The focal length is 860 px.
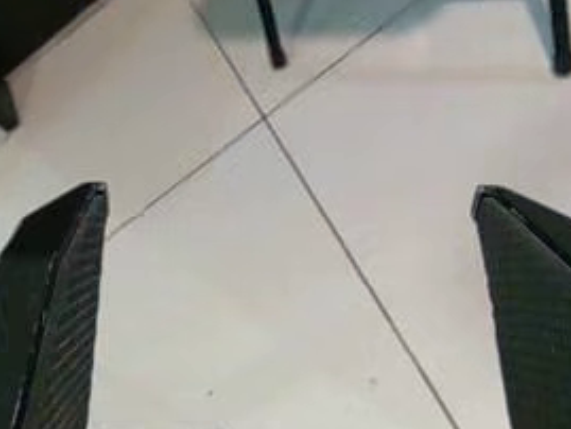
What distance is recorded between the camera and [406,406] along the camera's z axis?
0.787m

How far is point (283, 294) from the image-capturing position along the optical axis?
0.889 metres

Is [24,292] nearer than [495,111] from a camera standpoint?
Yes

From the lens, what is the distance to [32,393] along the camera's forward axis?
0.253 ft

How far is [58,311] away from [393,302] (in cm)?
75.6

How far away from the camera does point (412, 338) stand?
0.807 m

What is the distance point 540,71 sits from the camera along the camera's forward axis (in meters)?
0.863

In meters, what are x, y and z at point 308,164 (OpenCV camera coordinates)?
(0.025, -0.056, 0.939)

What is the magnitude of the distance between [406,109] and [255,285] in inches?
9.59

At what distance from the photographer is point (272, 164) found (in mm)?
963

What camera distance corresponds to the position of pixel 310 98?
978 millimetres

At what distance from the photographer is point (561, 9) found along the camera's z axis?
813 millimetres

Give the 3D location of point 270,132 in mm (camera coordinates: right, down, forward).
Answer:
(-18, -95, 984)

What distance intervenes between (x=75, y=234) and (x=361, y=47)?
0.912 m

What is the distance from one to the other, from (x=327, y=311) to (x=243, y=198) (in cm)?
17.7

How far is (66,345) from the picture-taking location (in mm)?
88

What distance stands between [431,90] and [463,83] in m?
0.034

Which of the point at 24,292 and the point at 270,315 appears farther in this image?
the point at 270,315

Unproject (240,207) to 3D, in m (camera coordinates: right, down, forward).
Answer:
(-0.050, -0.010, 0.960)

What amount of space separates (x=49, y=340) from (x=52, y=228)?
17 millimetres
